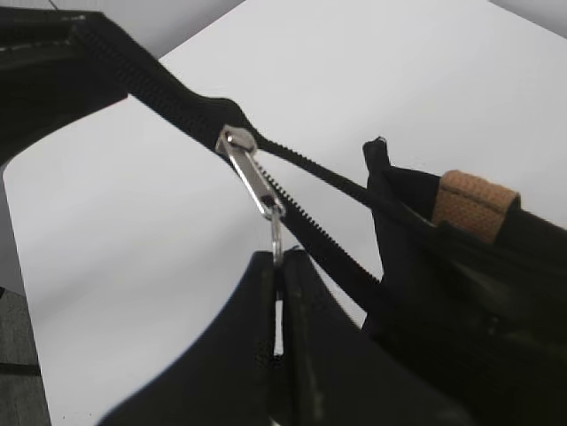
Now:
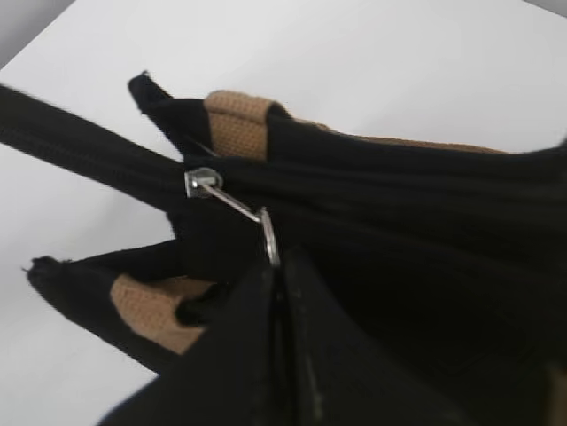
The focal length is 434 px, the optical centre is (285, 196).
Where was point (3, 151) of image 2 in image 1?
[122, 166]
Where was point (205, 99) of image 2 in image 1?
[441, 177]
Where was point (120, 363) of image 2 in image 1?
hidden
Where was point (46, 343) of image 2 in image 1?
[142, 366]
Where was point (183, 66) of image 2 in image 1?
[312, 113]
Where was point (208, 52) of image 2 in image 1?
[340, 104]
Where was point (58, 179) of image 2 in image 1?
[173, 203]
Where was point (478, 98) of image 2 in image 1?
out of view
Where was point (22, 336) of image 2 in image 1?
[118, 354]
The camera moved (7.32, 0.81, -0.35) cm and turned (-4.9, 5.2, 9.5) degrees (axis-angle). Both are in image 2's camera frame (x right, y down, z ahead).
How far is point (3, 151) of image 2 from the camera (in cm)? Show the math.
Match in image 1: (122, 166)
Lens distortion: small
Corrected for the turn = (122, 166) rotated by (4.9, -5.2, -9.5) degrees = (68, 159)
Parallax in x = 68 - 3 = 65 px
Pixels from centre = 68 - 285 = -217 px
Depth = (focal length * move right - pixels from centre * move ahead) / parallax = (434 * 7.32 - (-217) * (-0.35)) / 65 = (3176.88 - 75.95) / 65 = 3100.93 / 65 = 47.7 cm
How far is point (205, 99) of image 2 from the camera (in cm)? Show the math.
Match in image 1: (441, 177)
Lens distortion: small
Corrected for the turn = (441, 177) rotated by (4.9, -5.2, -9.5) degrees = (391, 119)
Parallax in x = 391 - 205 = 186 px
Pixels from centre = 391 - 285 = 106 px
Depth = (focal length * move right - pixels from centre * move ahead) / parallax = (434 * 7.32 - 106 * (-0.35)) / 186 = (3176.88 - (-37.1)) / 186 = 3213.98 / 186 = 17.3 cm
